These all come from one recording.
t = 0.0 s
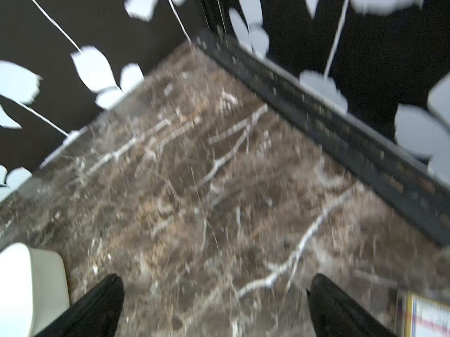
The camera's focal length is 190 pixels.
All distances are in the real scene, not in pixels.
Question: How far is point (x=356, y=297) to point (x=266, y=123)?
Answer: 24 centimetres

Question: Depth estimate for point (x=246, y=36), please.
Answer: 42 centimetres

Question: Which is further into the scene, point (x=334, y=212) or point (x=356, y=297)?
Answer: Point (x=334, y=212)

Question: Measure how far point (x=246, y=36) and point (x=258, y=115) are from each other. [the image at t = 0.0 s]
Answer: 20 centimetres

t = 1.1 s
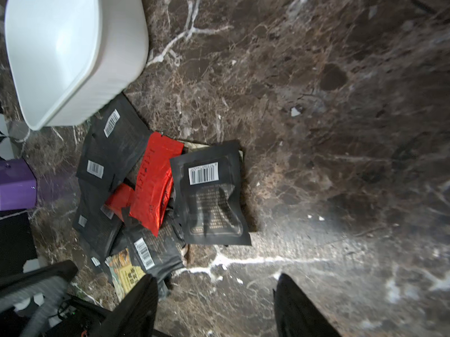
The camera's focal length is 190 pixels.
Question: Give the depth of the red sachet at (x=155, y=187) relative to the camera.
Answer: 21 centimetres

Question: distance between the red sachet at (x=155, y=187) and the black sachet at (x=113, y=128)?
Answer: 10 centimetres

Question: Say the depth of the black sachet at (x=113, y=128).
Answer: 25 centimetres

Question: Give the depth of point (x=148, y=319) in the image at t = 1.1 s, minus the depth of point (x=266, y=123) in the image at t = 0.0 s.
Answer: -25 centimetres

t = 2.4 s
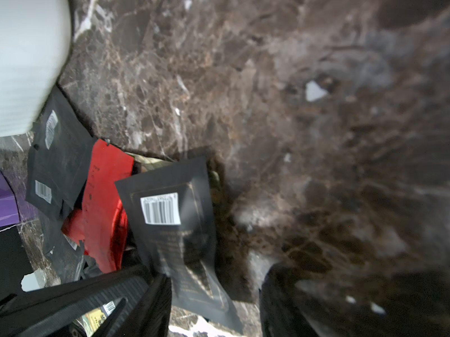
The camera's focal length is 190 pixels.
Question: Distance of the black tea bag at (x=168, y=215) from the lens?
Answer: 10 centimetres

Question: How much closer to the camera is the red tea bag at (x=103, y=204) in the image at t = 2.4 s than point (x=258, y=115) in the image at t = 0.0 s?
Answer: 20 centimetres

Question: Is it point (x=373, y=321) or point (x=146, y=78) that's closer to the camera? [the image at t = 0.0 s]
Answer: Point (x=373, y=321)

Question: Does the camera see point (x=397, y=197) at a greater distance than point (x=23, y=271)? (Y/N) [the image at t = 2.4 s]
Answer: N

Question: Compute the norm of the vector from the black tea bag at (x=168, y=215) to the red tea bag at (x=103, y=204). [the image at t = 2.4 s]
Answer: 7 centimetres

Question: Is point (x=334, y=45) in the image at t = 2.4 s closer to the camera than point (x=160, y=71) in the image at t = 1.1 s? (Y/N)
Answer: Y

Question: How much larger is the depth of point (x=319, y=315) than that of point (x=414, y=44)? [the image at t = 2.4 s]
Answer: 3 centimetres

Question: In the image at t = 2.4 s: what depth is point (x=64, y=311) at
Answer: 9 centimetres

